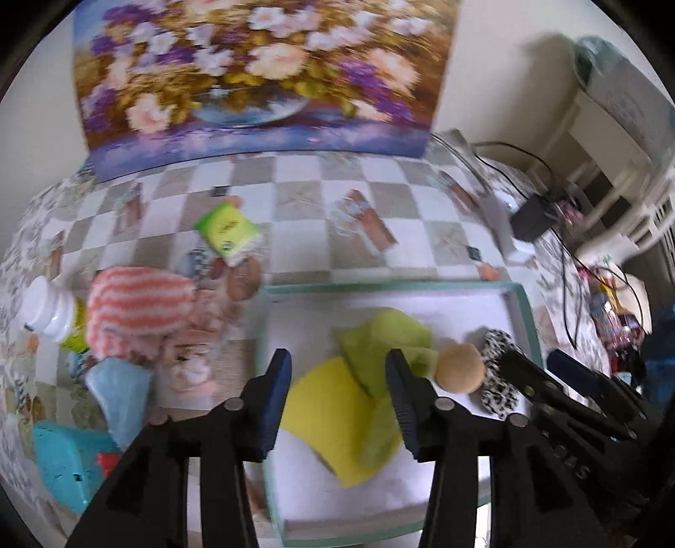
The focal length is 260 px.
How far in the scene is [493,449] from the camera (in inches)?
2.45

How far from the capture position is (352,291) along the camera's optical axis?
239mm

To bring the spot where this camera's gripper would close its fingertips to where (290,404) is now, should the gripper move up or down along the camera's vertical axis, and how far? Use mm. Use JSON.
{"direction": "down", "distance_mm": 51}

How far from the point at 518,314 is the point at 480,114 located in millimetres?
405

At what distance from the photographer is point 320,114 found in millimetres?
308

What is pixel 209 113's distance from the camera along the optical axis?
0.893 feet

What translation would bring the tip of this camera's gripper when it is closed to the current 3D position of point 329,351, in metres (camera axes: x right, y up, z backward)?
(-0.006, -0.021, -0.098)

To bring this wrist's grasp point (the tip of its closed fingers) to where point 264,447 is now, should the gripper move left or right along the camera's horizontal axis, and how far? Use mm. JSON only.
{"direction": "left", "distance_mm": 22}

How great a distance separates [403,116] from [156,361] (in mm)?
449

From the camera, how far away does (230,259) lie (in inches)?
9.53

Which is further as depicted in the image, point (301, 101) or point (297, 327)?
point (301, 101)

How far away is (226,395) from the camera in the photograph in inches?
8.03

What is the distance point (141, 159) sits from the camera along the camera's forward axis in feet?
0.961

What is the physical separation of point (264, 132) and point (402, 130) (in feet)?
0.686

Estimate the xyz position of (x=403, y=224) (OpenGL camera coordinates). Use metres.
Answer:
(0.081, 0.080, -0.303)

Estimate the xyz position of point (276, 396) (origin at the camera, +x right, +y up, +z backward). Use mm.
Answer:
(-23, -40, -91)

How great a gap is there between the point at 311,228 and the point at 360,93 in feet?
0.708

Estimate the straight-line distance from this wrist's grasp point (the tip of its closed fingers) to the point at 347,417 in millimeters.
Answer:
77

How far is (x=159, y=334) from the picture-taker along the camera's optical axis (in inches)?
7.65

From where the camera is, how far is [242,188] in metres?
0.302

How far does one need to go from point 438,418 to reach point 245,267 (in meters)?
0.233

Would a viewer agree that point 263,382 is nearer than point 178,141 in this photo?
Yes

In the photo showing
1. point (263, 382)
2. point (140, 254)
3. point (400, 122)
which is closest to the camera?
point (263, 382)

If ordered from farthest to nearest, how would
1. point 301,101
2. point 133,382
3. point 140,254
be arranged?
1. point 301,101
2. point 140,254
3. point 133,382

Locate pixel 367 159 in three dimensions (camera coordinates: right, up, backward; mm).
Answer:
(47, 198, -355)

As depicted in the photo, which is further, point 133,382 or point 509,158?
point 509,158

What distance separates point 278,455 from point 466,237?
1.095ft
